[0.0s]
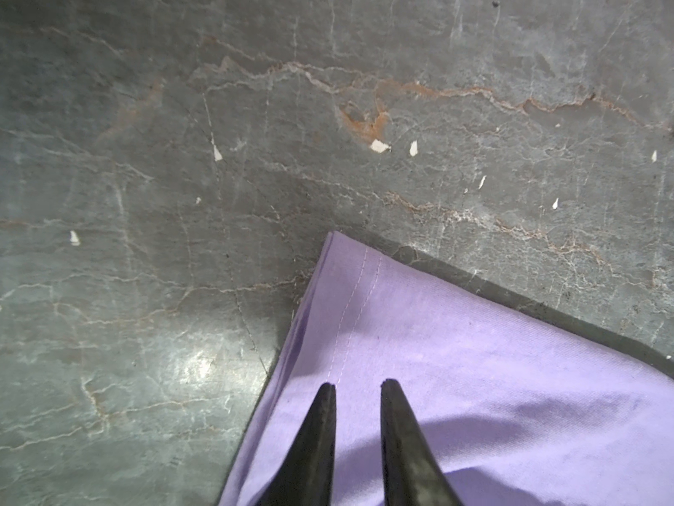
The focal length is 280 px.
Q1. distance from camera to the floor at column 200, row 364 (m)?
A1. Approx. 0.116 meters.

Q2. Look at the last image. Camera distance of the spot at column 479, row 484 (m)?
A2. Approx. 0.138 meters.

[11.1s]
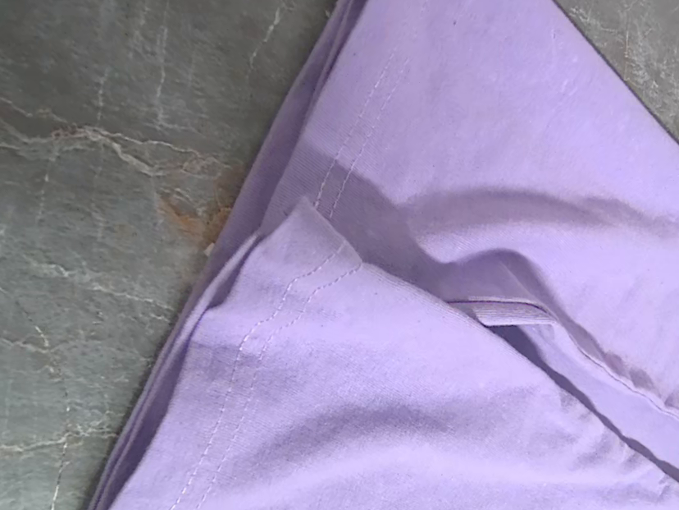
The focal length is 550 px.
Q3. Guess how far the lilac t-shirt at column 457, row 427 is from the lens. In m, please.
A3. Approx. 0.184 meters.

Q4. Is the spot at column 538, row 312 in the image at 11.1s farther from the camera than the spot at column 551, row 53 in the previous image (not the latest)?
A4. Yes.

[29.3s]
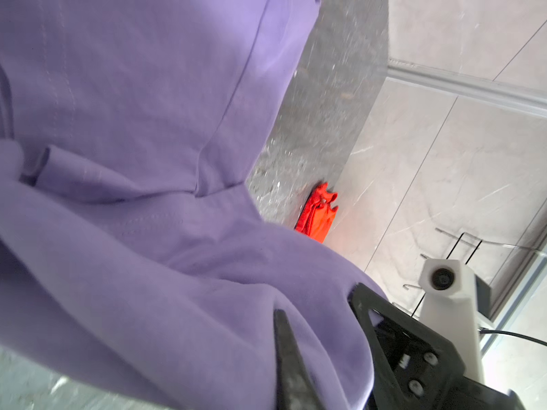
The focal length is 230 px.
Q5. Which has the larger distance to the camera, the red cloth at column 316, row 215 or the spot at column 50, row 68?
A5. The red cloth at column 316, row 215.

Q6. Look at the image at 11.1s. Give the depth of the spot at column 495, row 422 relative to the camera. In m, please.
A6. Approx. 0.190 meters.

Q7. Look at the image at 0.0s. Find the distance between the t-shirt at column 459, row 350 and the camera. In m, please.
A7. Approx. 0.122 meters.

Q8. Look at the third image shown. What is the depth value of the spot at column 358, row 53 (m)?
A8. Approx. 0.385 meters.

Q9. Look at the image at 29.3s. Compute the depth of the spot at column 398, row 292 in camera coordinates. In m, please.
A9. Approx. 0.693 meters.

